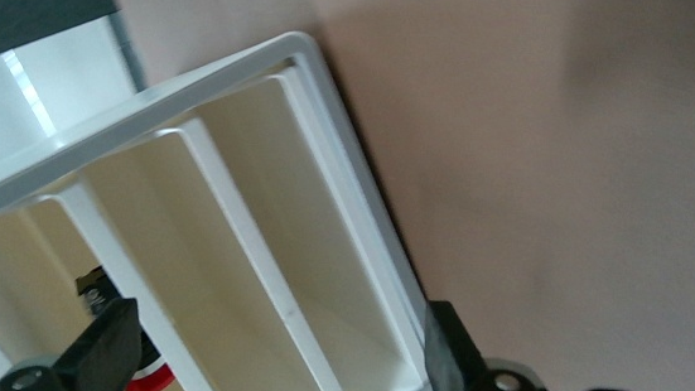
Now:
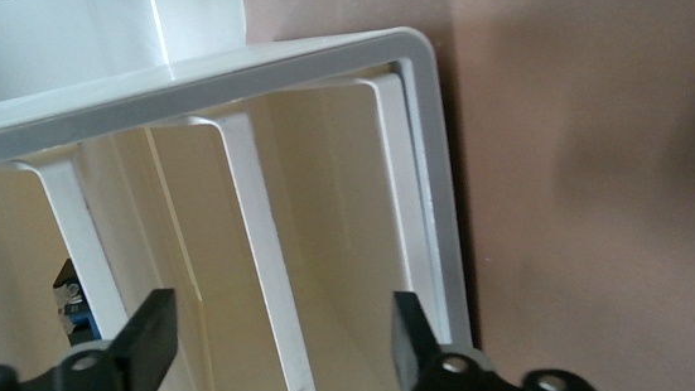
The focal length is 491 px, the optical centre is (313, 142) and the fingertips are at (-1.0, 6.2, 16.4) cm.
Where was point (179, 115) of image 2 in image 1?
[150, 130]
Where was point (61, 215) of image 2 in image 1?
[85, 228]
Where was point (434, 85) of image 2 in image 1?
[323, 67]
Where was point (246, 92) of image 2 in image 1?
[194, 102]
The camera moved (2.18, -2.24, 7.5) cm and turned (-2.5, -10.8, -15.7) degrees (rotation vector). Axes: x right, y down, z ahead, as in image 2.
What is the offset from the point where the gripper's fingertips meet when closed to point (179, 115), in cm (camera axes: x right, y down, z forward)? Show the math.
Same point in image 1: (150, 130)
Lens distortion: small
Without the rotation = (150, 130) rotated by (2.5, 10.8, 15.7) degrees = (258, 80)
Shift in x = 258 - 179 = 79 px
Pixels from centre = 258 - 313 = -55 px
Depth = (focal length * move right - pixels from centre * move ahead) / shift = (491 * 2.18 - (-55) * 7.5) / 79 = (1070.38 - (-412.5)) / 79 = 1482.88 / 79 = 18.8 cm
Right of the camera = (x - centre x) * depth / focal length = (179 - 313) * 18.8 / 491 = -5.1 cm
Down from the camera = (y - centre y) * depth / focal length = (115 - 142) * 18.8 / 491 = -1.0 cm
Offset = (right, down, depth) - fingertips = (-5.1, -1.0, 18.8) - (-1.0, 6.2, 16.4) = (-4.1, -7.2, 2.4) cm
Is that point where the fingertips would close? no
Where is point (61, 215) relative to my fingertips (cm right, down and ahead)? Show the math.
Same point in image 1: (85, 228)
Lens distortion: small
Without the rotation = (85, 228) rotated by (2.5, 10.8, 15.7) degrees = (179, 153)
Shift in x = 179 - 61 = 118 px
Pixels from centre = 179 - 313 = -134 px
Depth = (focal length * move right - pixels from centre * move ahead) / shift = (491 * 2.18 - (-134) * 7.5) / 118 = (1070.38 - (-1005)) / 118 = 2075.38 / 118 = 17.6 cm
Right of the camera = (x - centre x) * depth / focal length = (61 - 313) * 17.6 / 491 = -9.0 cm
Down from the camera = (y - centre y) * depth / focal length = (215 - 142) * 17.6 / 491 = 2.6 cm
Offset = (right, down, depth) - fingertips = (-9.0, 2.6, 17.6) - (-1.0, 6.2, 16.4) = (-8.0, -3.6, 1.2) cm
Is that point where the fingertips would close? no
